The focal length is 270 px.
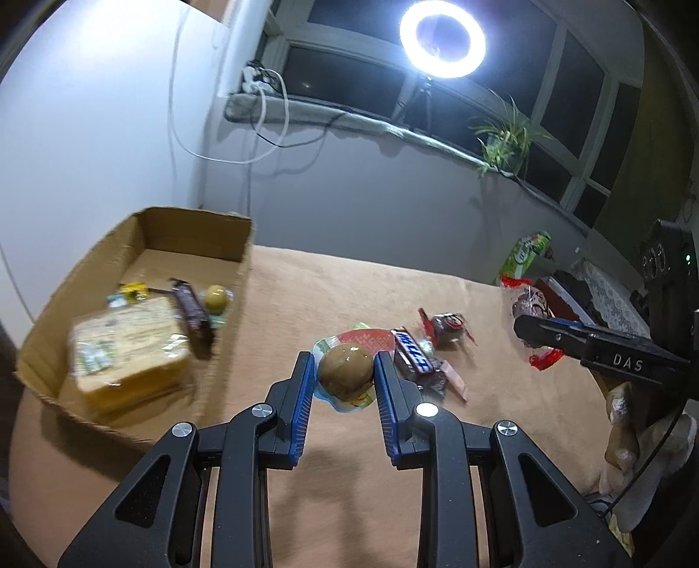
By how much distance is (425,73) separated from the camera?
1.885 feet

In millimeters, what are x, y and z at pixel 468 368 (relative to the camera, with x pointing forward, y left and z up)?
(287, -147, -94)

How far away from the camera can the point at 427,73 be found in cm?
57.4

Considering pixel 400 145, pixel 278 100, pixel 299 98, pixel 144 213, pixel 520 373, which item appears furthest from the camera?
pixel 299 98

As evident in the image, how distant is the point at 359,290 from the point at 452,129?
4.706 ft

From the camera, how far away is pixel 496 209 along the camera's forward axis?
79.1 cm

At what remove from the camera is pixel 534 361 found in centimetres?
15.5

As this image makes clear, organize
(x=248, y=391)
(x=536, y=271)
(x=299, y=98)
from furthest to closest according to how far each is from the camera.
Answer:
(x=299, y=98), (x=536, y=271), (x=248, y=391)

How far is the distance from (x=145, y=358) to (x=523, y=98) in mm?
2050

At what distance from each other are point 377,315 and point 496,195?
0.73m

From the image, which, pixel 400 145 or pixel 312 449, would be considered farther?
pixel 400 145

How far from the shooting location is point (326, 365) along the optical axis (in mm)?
115

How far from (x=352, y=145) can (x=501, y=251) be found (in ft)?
2.26

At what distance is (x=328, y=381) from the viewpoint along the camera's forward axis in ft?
0.37

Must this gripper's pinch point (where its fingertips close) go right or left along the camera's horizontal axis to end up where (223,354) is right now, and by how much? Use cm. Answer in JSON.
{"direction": "left", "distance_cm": 8.8}

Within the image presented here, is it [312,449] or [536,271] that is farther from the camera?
[536,271]

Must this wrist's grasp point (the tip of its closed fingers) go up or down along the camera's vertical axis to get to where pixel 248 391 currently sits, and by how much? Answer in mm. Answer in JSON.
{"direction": "down", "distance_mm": 49}

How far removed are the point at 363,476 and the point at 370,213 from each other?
0.71m

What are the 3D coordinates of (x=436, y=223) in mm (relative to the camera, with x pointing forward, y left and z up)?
(810, -296, 213)

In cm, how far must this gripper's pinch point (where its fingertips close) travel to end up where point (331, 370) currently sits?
1.8

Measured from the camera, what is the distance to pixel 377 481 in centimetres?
16.7

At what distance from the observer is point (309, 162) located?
2.162 feet

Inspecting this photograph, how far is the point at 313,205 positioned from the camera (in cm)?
73.7

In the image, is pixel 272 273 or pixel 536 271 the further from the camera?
pixel 536 271

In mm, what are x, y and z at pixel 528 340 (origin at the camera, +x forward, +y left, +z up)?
(159, -133, -36)

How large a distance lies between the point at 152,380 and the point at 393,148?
72.7 cm

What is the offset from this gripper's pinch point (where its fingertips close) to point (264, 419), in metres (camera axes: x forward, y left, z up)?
(-0.057, 0.025, -0.005)
